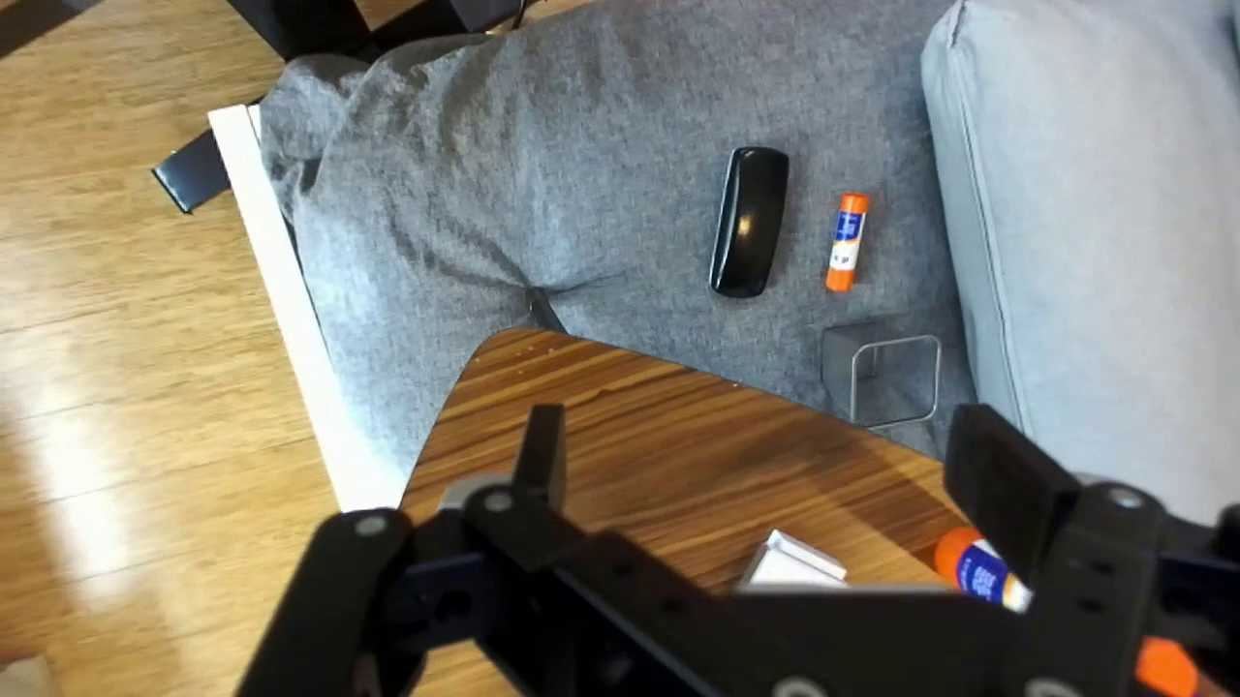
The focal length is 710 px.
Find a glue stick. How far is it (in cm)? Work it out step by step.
Position in the image: (854, 204)
Edge pixels: (837, 291), (857, 192)
Apparent size = √((857 - 837)² + (291 - 192)²) = 101 px
Real size ≈ 10.7 cm
Depth = focal length × real size / apparent size = 710 × 10.7 / 101 = 75.2 cm
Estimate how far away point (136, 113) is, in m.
1.099
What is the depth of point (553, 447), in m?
0.136
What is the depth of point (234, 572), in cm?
117.8
